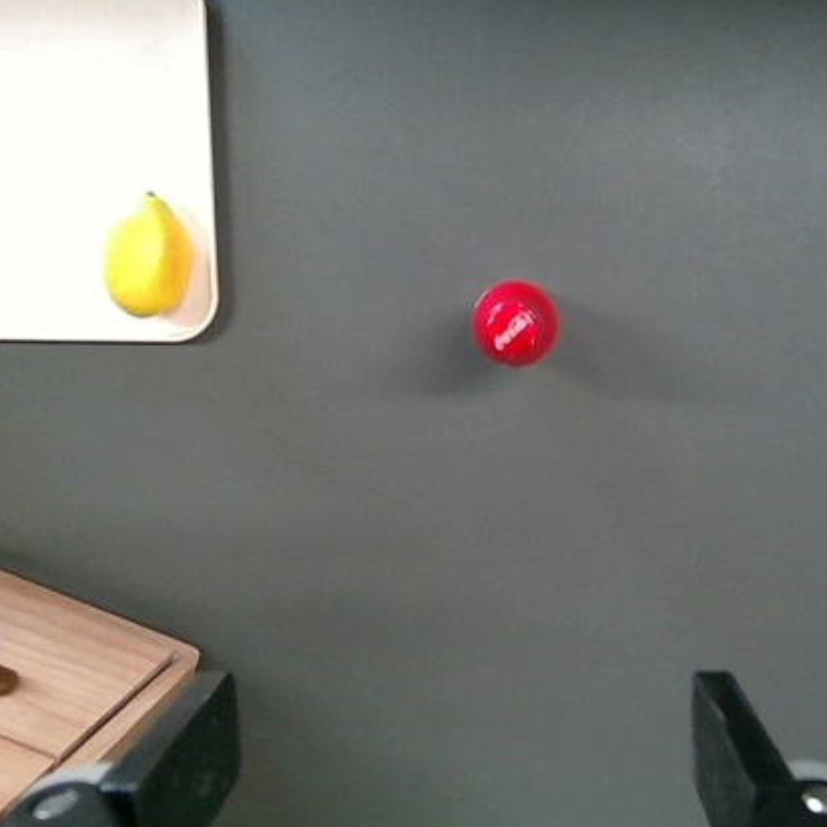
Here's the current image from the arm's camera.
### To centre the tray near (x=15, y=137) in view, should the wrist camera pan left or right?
left

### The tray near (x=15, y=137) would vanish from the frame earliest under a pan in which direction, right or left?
right

